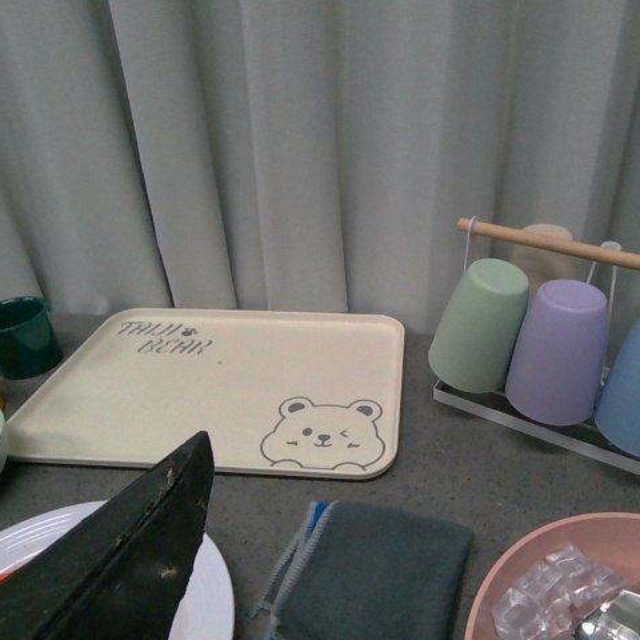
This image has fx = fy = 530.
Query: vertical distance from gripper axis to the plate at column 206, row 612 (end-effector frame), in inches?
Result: down by 10.5
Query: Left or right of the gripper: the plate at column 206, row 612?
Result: left
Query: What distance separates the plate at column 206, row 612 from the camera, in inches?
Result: 13.7
